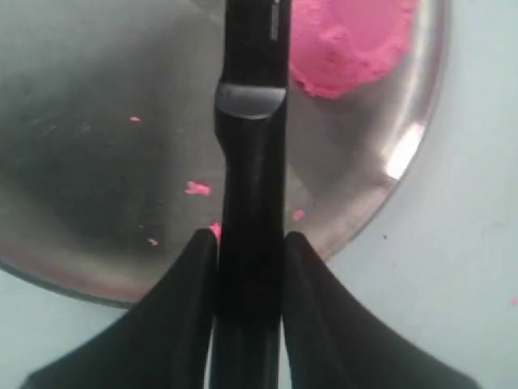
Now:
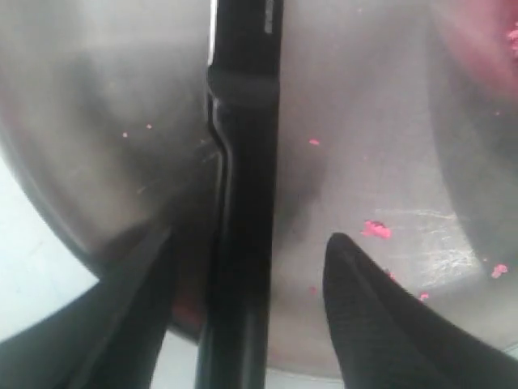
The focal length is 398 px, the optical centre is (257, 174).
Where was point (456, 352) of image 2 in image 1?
on the gripper
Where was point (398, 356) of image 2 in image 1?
on the gripper
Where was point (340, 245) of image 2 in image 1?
on the gripper
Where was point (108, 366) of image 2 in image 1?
on the gripper
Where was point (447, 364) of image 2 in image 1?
on the gripper
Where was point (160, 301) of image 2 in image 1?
on the gripper
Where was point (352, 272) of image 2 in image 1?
on the gripper
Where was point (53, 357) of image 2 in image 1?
on the gripper
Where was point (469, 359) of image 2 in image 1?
on the gripper
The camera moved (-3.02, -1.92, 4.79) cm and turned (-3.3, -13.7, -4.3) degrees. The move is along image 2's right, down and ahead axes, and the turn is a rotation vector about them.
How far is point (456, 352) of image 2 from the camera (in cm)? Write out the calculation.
Same point in image 1: it moves with the camera, so can't triangulate
Estimated depth ≈ 6.8 cm
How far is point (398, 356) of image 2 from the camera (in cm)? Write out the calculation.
Same point in image 1: it moves with the camera, so can't triangulate
Estimated depth ≈ 7.1 cm
